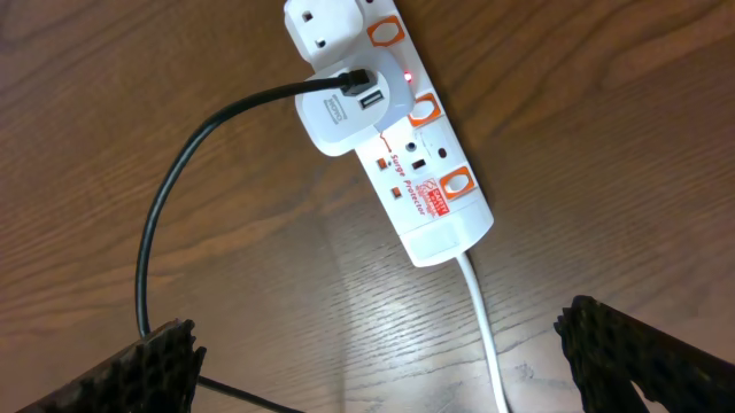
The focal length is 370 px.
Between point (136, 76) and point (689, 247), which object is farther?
point (136, 76)

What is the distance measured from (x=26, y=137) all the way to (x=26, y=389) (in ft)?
0.944

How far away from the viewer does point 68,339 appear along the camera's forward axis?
38.2cm

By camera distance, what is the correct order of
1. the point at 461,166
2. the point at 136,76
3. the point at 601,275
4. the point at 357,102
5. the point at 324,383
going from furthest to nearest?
the point at 324,383
the point at 136,76
the point at 601,275
the point at 461,166
the point at 357,102

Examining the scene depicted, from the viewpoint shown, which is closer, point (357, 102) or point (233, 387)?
point (357, 102)

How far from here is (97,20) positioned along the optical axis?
0.290 m

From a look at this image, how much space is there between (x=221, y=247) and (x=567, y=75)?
297mm

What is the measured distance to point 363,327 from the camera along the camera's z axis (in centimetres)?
32.0

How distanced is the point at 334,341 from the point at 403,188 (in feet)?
0.522

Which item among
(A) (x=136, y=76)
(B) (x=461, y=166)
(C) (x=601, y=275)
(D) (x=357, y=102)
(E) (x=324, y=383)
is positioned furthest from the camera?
(E) (x=324, y=383)

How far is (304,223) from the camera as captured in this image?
0.996ft

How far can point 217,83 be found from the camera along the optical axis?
0.287 meters

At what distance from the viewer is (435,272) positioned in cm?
29.6

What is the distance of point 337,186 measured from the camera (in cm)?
29.2

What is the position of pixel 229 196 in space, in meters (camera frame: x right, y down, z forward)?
(-0.112, -0.007, 0.309)

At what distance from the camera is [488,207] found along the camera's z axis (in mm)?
275

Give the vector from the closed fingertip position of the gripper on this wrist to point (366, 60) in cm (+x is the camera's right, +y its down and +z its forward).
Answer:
(0.2, -11.8, 11.8)

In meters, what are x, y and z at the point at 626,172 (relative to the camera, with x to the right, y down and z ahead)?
(0.180, -0.022, 0.254)

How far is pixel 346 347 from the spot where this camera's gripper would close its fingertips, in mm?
250

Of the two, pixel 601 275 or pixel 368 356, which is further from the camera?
pixel 368 356

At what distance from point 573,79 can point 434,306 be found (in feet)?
0.638

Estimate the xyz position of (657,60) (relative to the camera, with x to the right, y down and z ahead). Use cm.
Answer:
(18.7, -9.2, 23.5)

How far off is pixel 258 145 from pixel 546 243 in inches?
9.11

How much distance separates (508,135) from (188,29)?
24.9 centimetres

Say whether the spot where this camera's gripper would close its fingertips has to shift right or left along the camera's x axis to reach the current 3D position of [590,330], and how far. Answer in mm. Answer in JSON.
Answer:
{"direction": "right", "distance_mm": 49}

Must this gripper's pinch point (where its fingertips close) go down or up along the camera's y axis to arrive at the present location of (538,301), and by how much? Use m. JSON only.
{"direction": "down", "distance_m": 0.040}

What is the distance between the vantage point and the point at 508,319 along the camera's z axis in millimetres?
296
